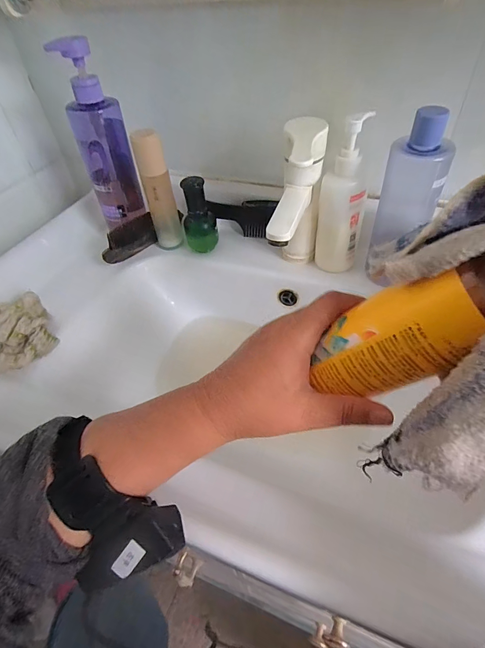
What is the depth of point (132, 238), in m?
0.53
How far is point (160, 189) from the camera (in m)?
0.49
